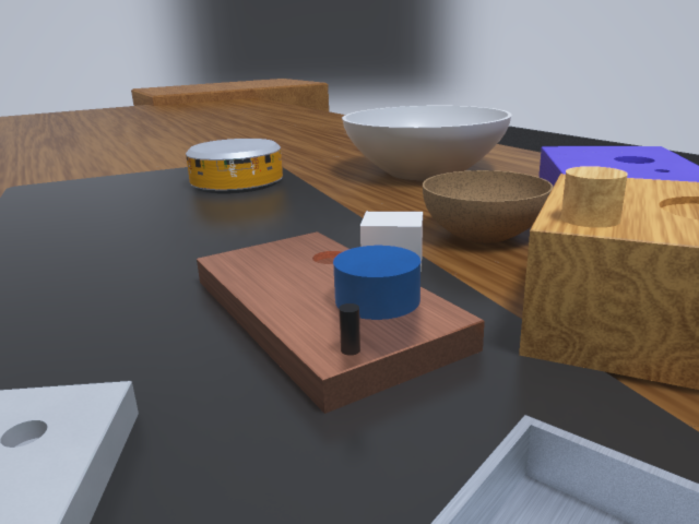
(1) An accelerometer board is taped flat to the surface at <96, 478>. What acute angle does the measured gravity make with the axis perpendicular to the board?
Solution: 90 degrees
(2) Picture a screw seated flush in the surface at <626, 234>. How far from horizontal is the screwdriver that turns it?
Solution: 89 degrees
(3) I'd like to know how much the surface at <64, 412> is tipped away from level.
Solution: 0 degrees
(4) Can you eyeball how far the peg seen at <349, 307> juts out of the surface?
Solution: 1.7 cm
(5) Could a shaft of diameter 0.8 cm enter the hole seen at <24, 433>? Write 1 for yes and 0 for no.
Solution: 1
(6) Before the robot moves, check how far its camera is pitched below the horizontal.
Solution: 22 degrees
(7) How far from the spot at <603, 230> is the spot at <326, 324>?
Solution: 11.0 cm
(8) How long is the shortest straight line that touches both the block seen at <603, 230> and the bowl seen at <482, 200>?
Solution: 3.2 cm
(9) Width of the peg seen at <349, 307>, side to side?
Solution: 0.7 cm
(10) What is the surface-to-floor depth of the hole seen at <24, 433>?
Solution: 0.7 cm
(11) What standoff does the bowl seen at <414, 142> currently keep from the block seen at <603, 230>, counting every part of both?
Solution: 18.5 cm
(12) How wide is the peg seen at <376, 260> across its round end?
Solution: 3.7 cm
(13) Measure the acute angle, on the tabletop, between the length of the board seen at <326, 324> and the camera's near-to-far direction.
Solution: 31 degrees
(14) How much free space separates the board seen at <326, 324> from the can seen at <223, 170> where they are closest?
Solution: 17.0 cm
